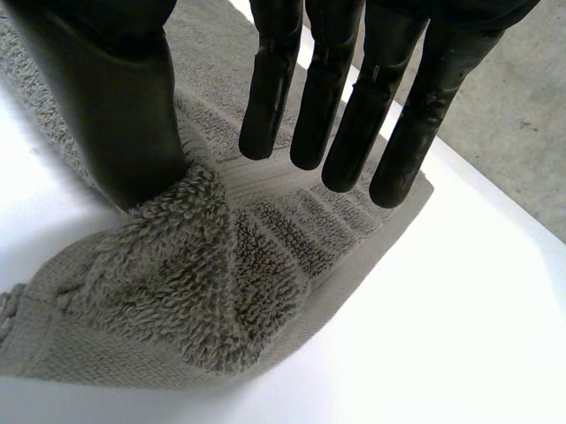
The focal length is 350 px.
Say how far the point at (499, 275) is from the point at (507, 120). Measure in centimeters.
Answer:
About 41.8 cm.
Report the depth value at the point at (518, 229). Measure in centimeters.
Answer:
About 49.4 cm.
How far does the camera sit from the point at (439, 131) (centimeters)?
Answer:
About 66.7 cm.
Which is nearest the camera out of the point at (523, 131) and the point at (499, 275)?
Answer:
The point at (499, 275).
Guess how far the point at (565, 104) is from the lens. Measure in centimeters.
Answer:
About 56.7 cm.
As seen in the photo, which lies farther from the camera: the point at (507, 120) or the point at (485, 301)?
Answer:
The point at (507, 120).
